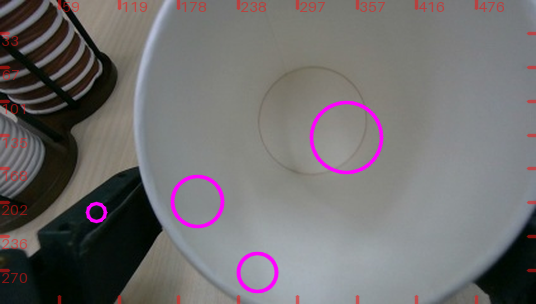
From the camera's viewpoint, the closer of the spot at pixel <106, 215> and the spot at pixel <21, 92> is the spot at pixel <106, 215>.
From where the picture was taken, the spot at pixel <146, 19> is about 34.6 cm away.
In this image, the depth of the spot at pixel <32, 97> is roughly 24.4 cm.
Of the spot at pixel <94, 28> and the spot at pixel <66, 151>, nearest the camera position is the spot at pixel <66, 151>.
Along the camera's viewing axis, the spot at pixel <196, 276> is 18.1 cm out.
